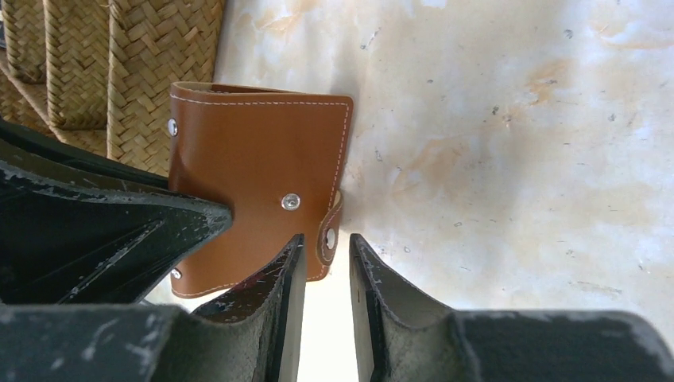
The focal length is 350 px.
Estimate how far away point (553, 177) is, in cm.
12.2
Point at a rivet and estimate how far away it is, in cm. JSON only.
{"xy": [291, 199], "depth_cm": 16.6}
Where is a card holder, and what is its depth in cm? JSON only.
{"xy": [261, 138], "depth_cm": 14.4}
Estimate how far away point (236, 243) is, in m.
0.17
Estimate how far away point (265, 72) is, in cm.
19.4
